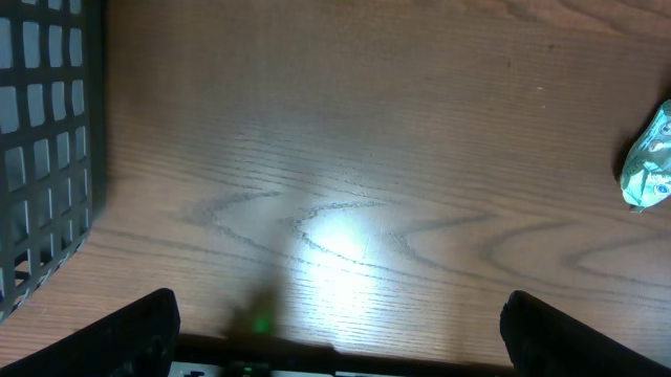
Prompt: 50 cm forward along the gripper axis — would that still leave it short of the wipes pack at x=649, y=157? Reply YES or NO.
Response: NO.

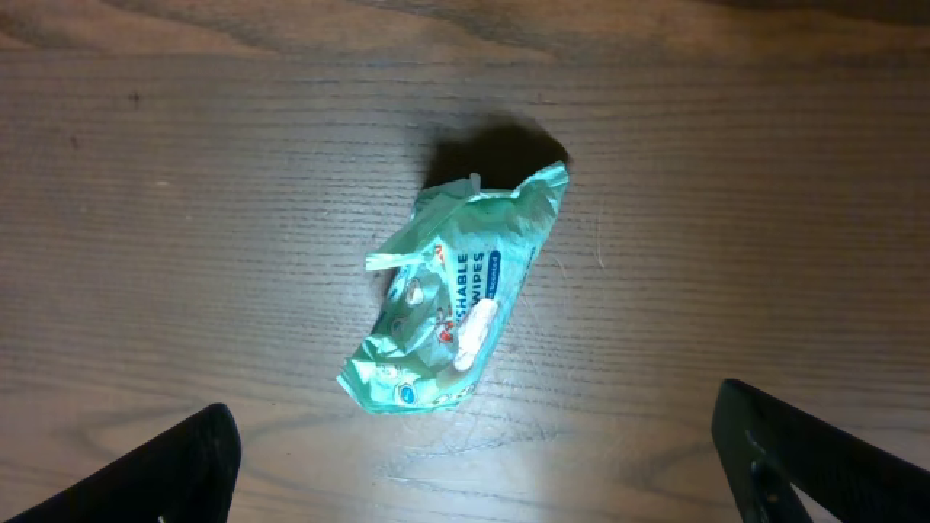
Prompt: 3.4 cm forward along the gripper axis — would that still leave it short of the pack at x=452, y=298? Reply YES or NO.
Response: YES.

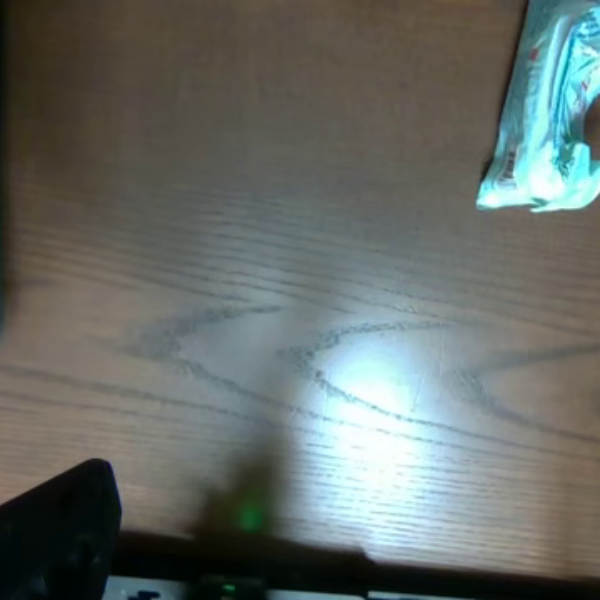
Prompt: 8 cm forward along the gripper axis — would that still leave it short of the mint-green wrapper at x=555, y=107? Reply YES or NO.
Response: YES.

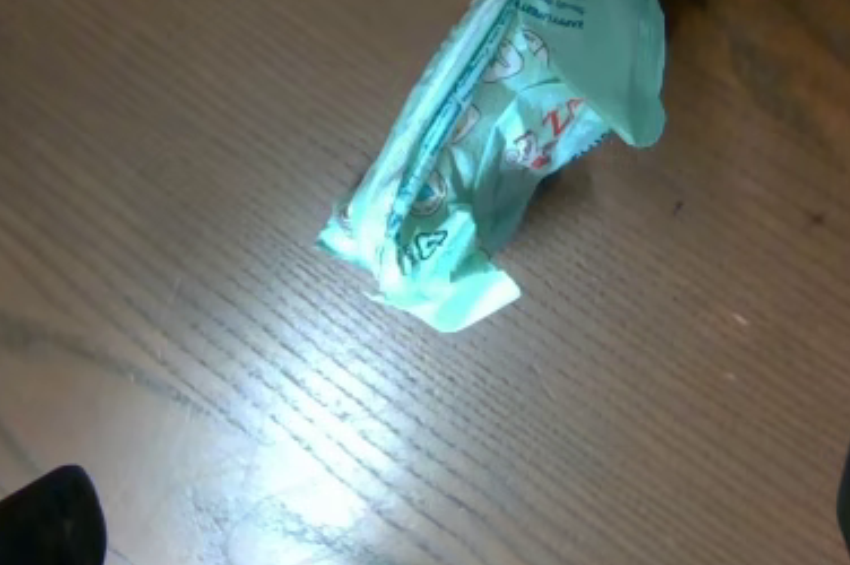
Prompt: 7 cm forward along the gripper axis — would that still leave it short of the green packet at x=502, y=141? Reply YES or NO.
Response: YES.

